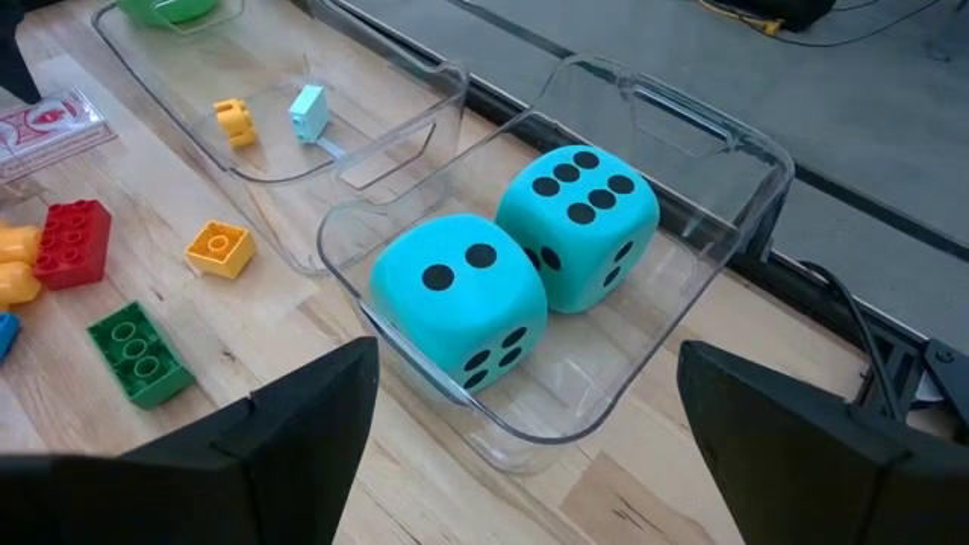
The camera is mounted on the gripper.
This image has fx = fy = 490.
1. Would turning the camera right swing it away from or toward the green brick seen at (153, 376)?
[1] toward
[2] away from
2
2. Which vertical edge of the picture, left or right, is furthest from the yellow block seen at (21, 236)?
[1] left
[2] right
2
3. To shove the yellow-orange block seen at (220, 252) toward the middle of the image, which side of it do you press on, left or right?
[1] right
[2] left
2
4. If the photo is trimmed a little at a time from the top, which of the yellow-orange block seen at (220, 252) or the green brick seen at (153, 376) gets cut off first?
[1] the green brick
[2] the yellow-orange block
2
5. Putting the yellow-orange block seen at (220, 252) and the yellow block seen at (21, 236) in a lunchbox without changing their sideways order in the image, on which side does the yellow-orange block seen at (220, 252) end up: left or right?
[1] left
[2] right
2
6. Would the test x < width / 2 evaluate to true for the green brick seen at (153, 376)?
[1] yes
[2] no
1
